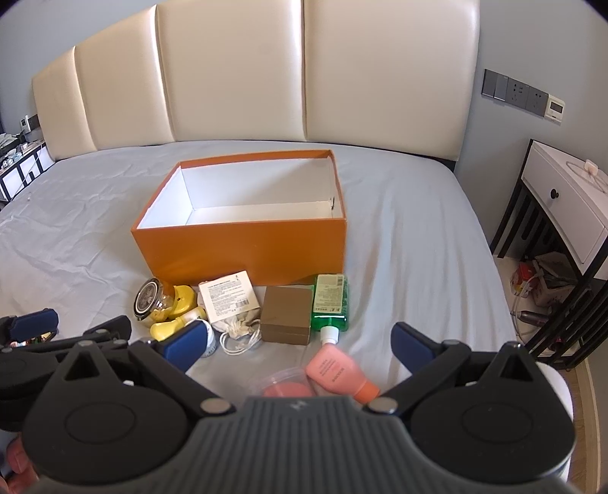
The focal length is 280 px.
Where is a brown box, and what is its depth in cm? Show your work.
Pixel: (287, 315)
Edge pixels: (284, 343), (288, 285)
Size in the image = sqrt((288 - 284)^2 + (343 - 285)^2) = 58 px
True size: about 7.3 cm
Distance from the camera = focal length * true size / size in the image = 280 * 7.3 / 58 = 35.2 cm
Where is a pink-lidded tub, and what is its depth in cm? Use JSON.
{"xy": [285, 385], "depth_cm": 29.7}
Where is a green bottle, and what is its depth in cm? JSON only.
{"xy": [329, 304], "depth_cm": 35.3}
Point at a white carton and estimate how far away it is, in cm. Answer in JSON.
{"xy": [230, 296], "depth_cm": 35.7}
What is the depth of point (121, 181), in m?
0.701
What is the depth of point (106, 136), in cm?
86.5
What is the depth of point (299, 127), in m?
0.747
